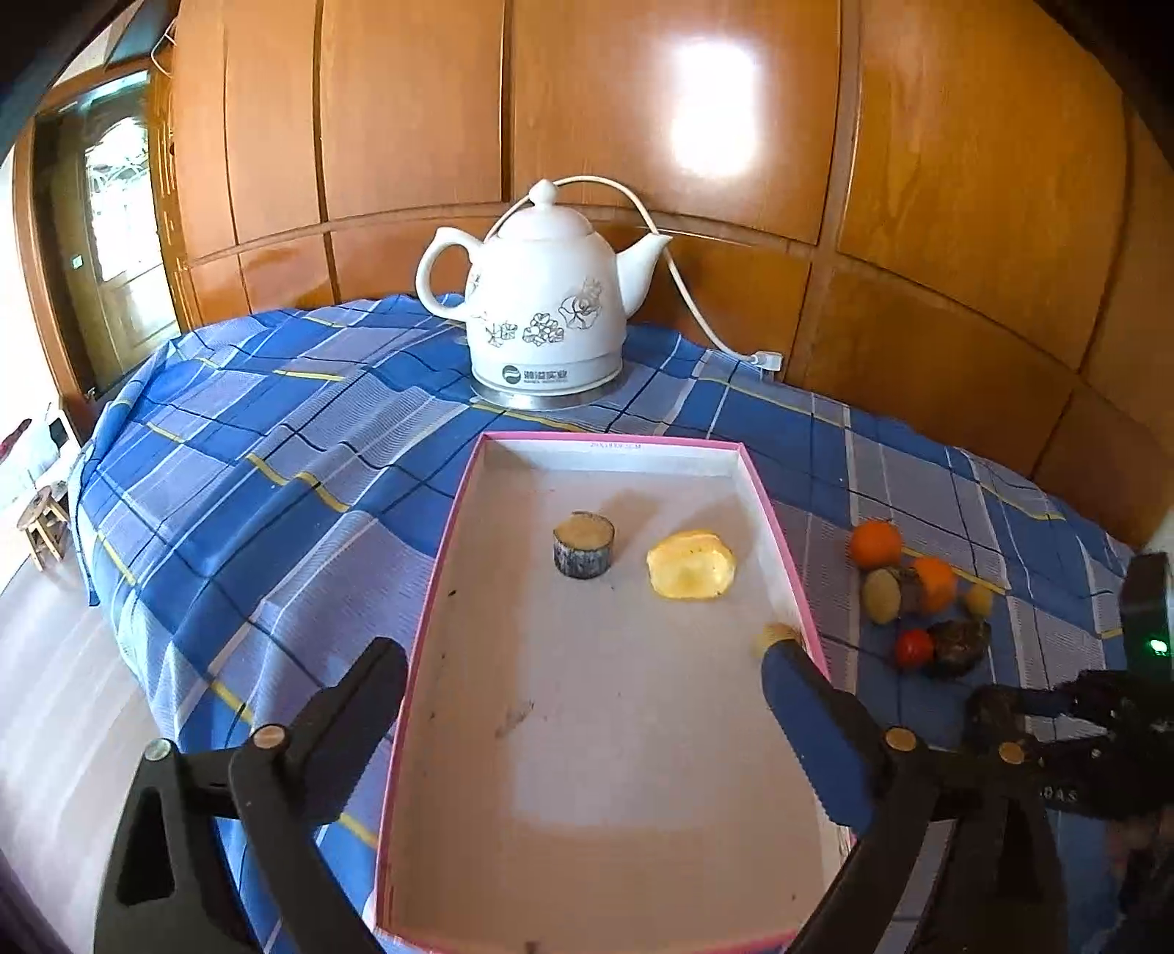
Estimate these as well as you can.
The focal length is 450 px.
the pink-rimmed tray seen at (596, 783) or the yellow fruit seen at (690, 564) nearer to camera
the pink-rimmed tray
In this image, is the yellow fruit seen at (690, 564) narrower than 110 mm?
yes
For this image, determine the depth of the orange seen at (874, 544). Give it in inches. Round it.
roughly 10 in
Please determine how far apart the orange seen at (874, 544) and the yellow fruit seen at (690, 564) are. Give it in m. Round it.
roughly 0.14 m
